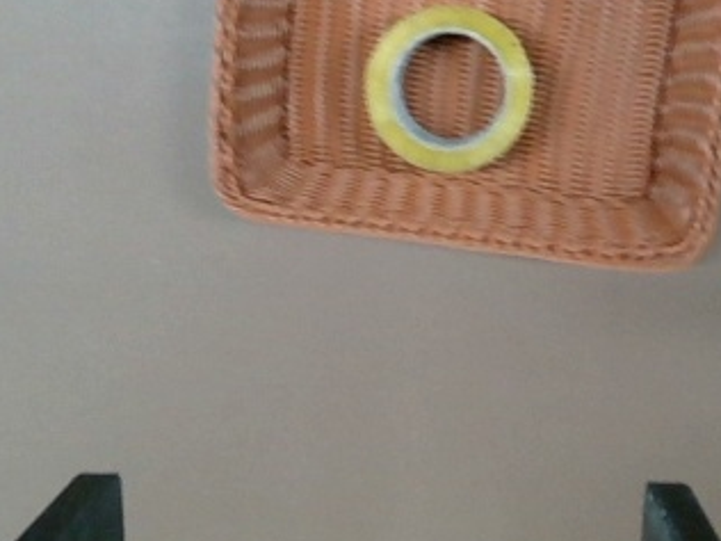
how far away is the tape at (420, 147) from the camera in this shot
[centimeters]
60.5 cm

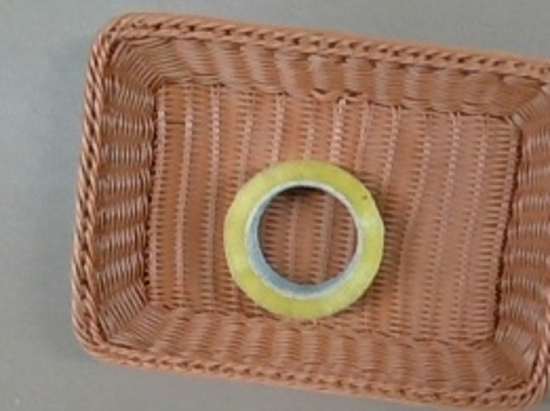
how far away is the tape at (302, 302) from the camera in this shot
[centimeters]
58.1 cm

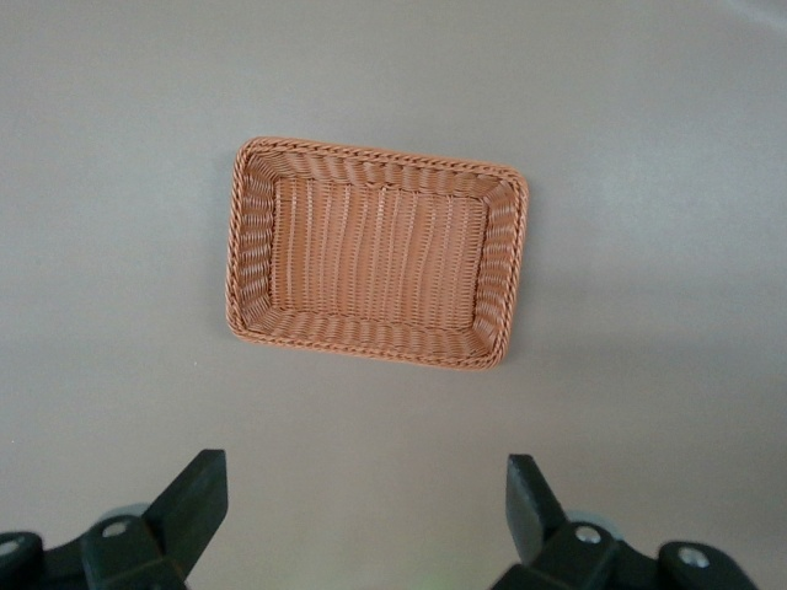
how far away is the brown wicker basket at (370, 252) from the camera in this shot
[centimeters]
62.3 cm

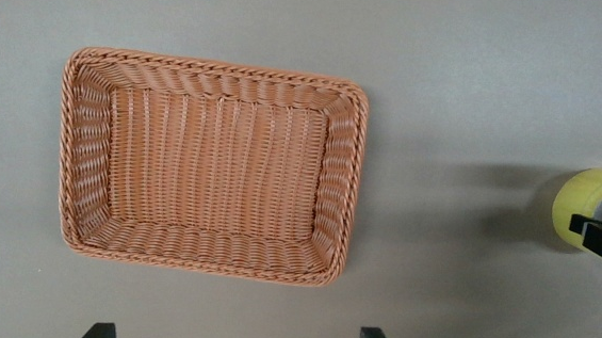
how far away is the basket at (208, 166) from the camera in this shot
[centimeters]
53.4 cm

